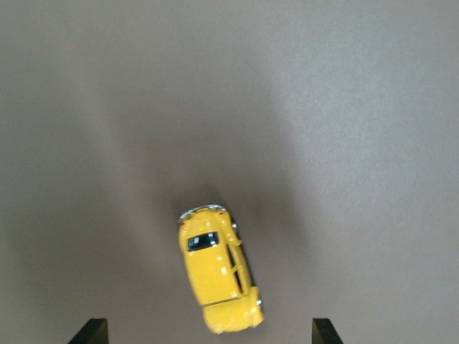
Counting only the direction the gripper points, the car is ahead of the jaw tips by 0.10 m.
